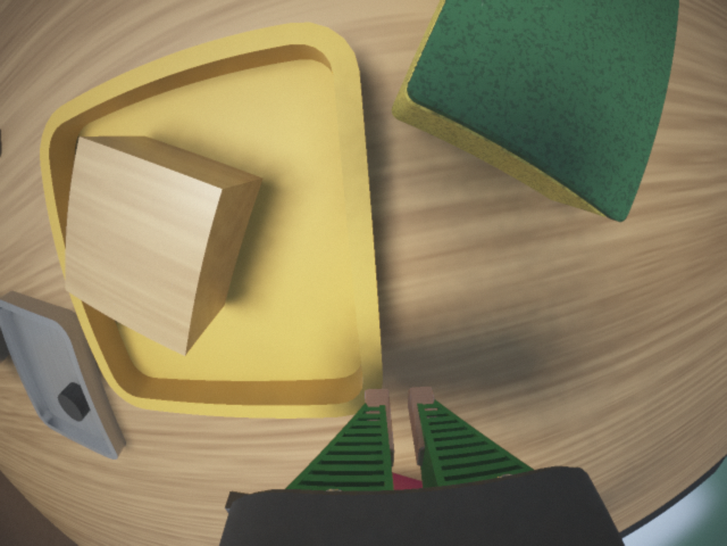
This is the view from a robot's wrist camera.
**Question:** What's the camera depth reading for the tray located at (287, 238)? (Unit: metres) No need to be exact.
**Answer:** I'd estimate 0.11m.

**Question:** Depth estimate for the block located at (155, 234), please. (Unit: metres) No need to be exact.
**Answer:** It's roughly 0.07m from the lens.

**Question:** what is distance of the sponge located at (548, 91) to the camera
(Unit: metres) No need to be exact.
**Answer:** The sponge located at (548, 91) sits about 0.06m away.

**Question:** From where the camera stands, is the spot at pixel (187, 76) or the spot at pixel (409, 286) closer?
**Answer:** Pretty sure it's the spot at pixel (187, 76).

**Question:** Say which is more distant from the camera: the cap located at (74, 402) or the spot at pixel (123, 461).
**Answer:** That would be the spot at pixel (123, 461).

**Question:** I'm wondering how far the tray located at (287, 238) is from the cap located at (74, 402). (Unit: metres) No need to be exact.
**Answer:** They're about 0.16m apart.

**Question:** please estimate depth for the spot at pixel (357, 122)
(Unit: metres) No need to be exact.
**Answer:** It's roughly 0.08m from the lens.

